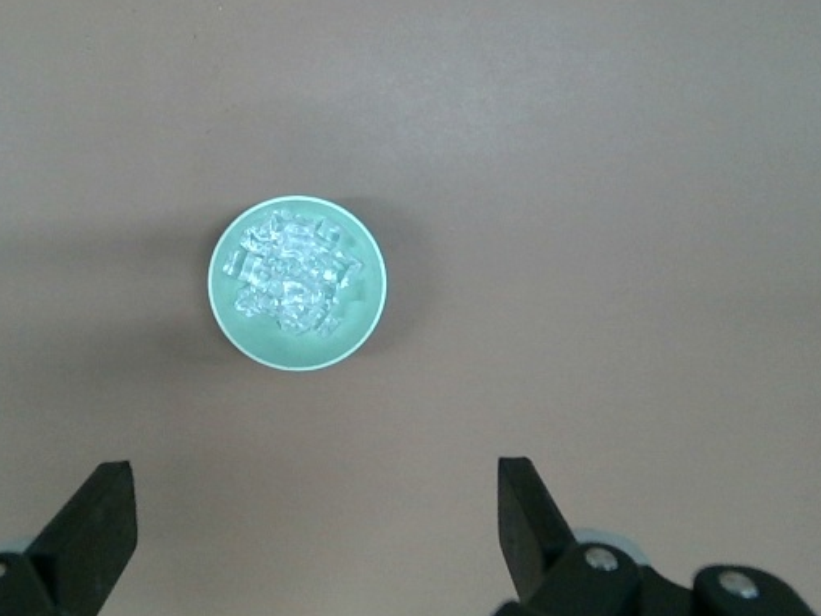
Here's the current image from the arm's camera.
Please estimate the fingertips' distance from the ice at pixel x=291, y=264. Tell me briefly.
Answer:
The distance separating the ice at pixel x=291, y=264 from the fingertips is 33.5 centimeters.
